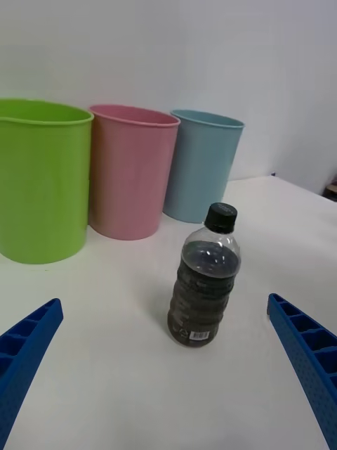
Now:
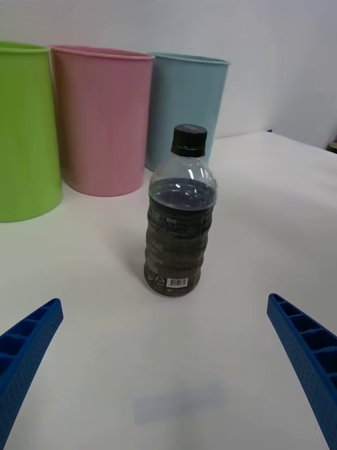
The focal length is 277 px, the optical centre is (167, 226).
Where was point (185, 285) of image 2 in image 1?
[206, 337]
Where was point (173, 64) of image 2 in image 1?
[196, 126]
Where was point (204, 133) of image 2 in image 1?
[235, 214]
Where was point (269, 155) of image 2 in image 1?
[274, 201]
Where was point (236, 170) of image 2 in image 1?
[244, 216]
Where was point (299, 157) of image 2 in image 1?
[302, 204]
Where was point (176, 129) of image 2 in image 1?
[211, 208]
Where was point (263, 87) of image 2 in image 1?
[269, 137]
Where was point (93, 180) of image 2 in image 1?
[116, 225]
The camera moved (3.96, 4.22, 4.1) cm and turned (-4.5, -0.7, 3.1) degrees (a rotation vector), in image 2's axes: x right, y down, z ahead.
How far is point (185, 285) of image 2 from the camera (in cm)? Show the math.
In image 1: (206, 337)
Lens distortion: small
Corrected for the turn = (206, 337) rotated by (4.5, 0.7, -3.1) degrees = (214, 310)
Parallax in x = 214 − 185 = 29 px
Pixels from centre = 214 − 167 = 47 px
Depth = (focal length × move right − pixels from centre × move ahead) ÷ parallax = (277 × 3.96 − 47 × 4.1) ÷ 29 = (1096.92 − 192.7) ÷ 29 = 904.22 ÷ 29 = 31.2 cm
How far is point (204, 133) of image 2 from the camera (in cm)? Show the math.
In image 1: (235, 214)
Lens distortion: small
Corrected for the turn = (235, 214) rotated by (4.5, 0.7, -3.1) degrees = (238, 188)
Parallax in y = 188 − 133 = 55 px
Pixels from centre = 188 − 226 = -38 px
Depth = (focal length × move down − pixels from centre × move ahead) ÷ parallax = (277 × 4.22 − (-38) × 4.1) ÷ 55 = (1168.94 − (-155.8)) ÷ 55 = 1324.74 ÷ 55 = 24.1 cm
